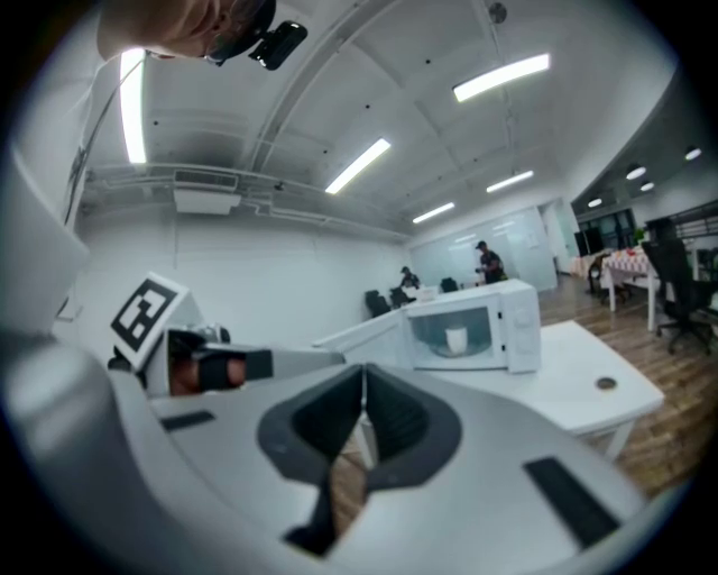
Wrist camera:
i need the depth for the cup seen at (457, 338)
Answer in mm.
527 mm, roughly.
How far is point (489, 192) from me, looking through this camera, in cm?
Approximately 408.0 cm.
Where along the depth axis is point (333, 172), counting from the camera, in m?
Roughly 3.235 m.
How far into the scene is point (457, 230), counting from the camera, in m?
Its depth is about 4.952 m.
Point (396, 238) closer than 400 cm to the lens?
No
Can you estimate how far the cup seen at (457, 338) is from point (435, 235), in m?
It comes to 5.756 m.
